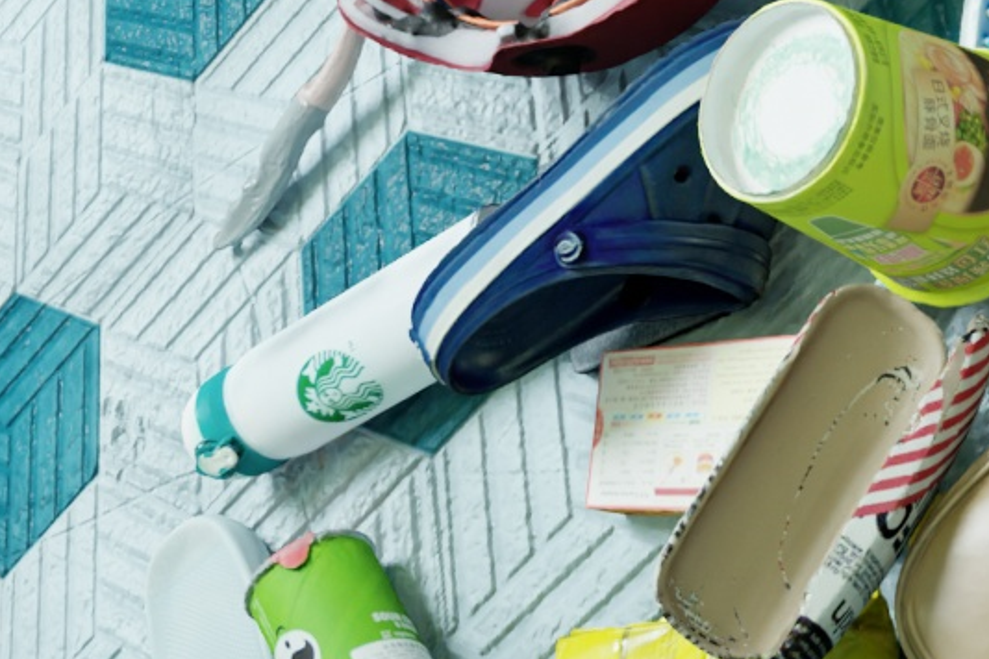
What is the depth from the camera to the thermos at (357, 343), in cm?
89.3
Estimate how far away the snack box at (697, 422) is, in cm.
75.7
